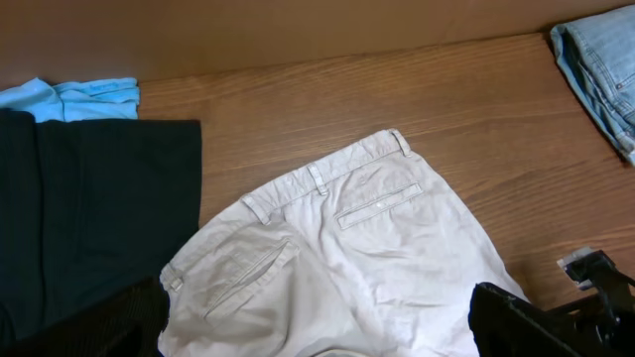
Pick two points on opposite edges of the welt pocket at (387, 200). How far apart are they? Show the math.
True span ≈ 14.2 cm
Opposite edges: (338, 223), (419, 186)
Span in pixels = √((419 - 338)² + (223 - 186)²) = 89 px
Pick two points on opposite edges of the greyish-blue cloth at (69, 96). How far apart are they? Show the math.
True span ≈ 5.7 cm
Opposite edges: (69, 82), (69, 121)
Span in pixels = 121 - 82 = 39 px
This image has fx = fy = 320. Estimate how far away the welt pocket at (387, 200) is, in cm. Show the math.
Depth = focal length × true span / span in pixels = 320 × 14.2 / 89 = 51.1 cm
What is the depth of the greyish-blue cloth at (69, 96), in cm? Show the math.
Depth = focal length × true span / span in pixels = 320 × 5.7 / 39 = 46.8 cm
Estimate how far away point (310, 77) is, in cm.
53.5
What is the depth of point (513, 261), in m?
0.49
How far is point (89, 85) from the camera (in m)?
0.47
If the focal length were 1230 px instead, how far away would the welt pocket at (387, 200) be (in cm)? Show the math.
Depth = focal length × true span / span in pixels = 1230 × 14.2 / 89 = 196.2 cm
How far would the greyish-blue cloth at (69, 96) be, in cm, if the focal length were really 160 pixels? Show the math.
Depth = focal length × true span / span in pixels = 160 × 5.7 / 39 = 23.4 cm
